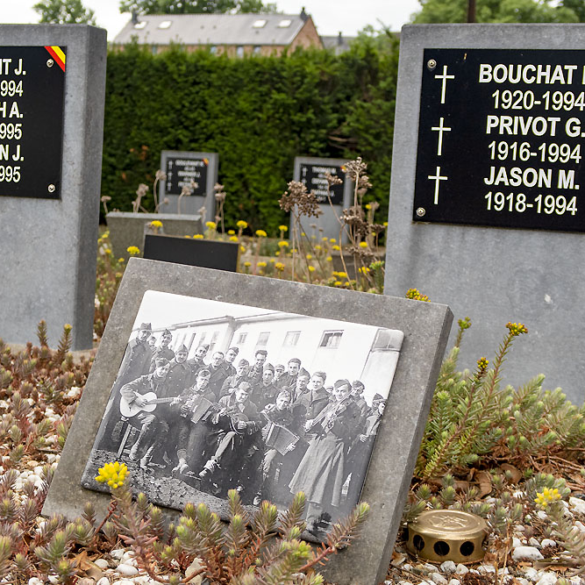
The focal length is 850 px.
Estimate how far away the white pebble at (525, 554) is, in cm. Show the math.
Endpoints: (512, 555), (543, 556)
Physical span: about 8.7 cm
Span in the image = sqrt((543 - 512)^2 + (556 - 555)^2) = 31 px
Distance = focal length * physical span / span in the image = 850 * 8.7 / 31 = 238.5 cm
